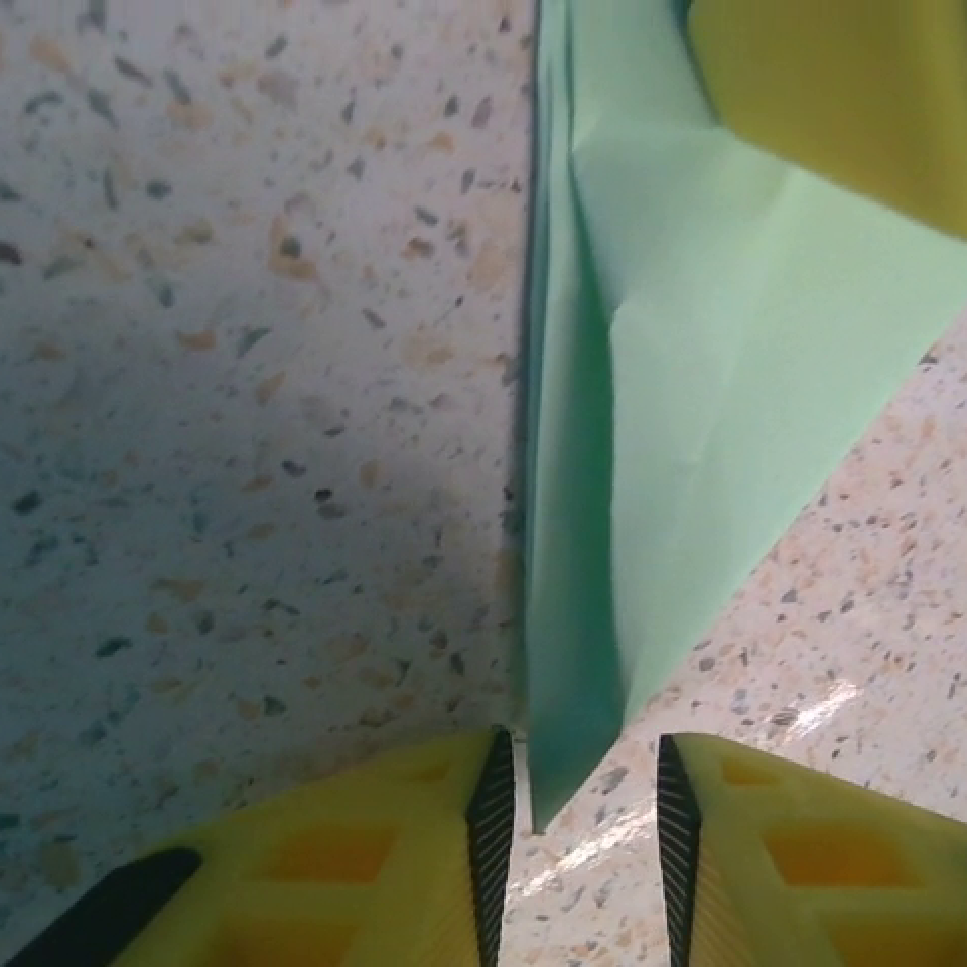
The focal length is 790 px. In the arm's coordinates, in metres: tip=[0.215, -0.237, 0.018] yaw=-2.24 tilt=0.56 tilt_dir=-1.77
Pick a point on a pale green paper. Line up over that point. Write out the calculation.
Pale green paper: at (732, 311)
Going straight down, the gripper lands at: (553, 737)
Offset right in the image ≈ 0.027 m
Offset up in the image ≈ 0.053 m
Image right, in the arm's axes = (cos(yaw), sin(yaw)) = (cos(-2.24), sin(-2.24)) = (-0.620, -0.784)
Image up, in the arm's axes = (-sin(yaw), cos(yaw)) = (0.784, -0.620)
Move = offset right × image right + offset up × image up = 0.027 × (-0.620, -0.784) + 0.053 × (0.784, -0.620) = (0.025, -0.054) m
Target = tip + move = (0.215, -0.237) + (0.025, -0.054) = (0.240, -0.291) m
Length of the move = √(0.025² + (-0.054)²) = 0.060 m
Lined up already (within 0.02 m)? 0.060 ≥ 0.02, so no
